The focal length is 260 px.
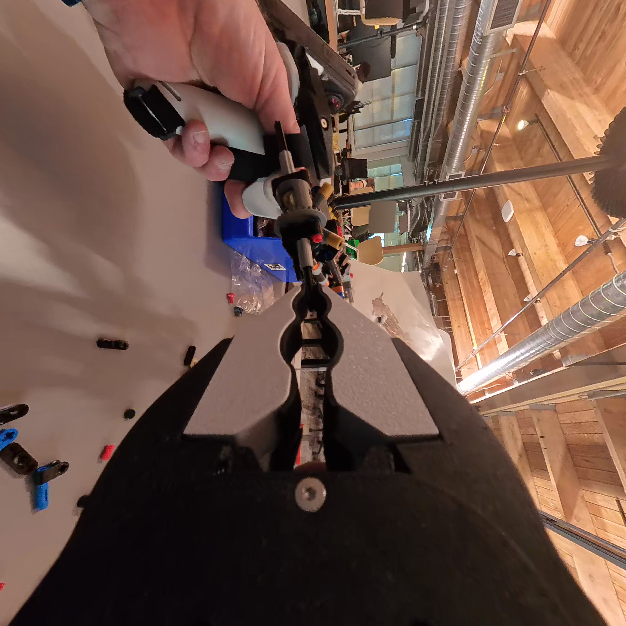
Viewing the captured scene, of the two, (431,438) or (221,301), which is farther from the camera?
(221,301)

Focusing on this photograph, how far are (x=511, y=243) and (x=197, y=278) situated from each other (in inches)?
223.20

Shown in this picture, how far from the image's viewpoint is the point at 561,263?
3.379 m

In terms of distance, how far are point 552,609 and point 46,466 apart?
0.241m

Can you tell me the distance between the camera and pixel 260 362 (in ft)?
0.277

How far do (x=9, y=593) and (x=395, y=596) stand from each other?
0.777 ft

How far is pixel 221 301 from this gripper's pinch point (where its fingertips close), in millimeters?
250

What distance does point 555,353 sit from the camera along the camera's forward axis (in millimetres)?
3191

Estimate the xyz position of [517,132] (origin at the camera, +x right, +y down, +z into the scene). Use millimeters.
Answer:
(3279, -2887, 4202)

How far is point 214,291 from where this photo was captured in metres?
0.355

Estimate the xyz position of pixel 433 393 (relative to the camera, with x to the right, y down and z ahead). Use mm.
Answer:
(34, 23, 75)

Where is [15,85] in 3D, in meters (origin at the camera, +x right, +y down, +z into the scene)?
(-0.182, -0.139, 0.160)

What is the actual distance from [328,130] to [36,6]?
0.206 meters

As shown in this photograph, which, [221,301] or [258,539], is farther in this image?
[221,301]

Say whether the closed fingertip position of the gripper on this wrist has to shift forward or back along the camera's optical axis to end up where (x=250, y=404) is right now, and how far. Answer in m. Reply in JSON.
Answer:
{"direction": "back", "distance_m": 0.082}

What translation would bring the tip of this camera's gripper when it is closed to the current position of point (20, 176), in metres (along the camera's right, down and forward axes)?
(-0.179, -0.068, 0.008)

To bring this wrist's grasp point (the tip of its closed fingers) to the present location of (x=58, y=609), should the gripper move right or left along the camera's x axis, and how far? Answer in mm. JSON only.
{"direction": "left", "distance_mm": 38}

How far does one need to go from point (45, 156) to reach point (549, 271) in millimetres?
4553

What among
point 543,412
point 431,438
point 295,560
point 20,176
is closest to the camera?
point 295,560

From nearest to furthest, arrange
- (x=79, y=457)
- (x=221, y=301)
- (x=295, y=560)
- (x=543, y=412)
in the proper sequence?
(x=295, y=560), (x=79, y=457), (x=221, y=301), (x=543, y=412)

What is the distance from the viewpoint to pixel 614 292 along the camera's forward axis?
1.846 metres

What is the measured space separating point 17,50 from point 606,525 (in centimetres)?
531.6

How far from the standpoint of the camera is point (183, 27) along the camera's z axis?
134mm

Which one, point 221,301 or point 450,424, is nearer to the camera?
point 450,424

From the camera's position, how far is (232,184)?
0.218 metres

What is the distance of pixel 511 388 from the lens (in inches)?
115.44

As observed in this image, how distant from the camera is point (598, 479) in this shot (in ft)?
10.258
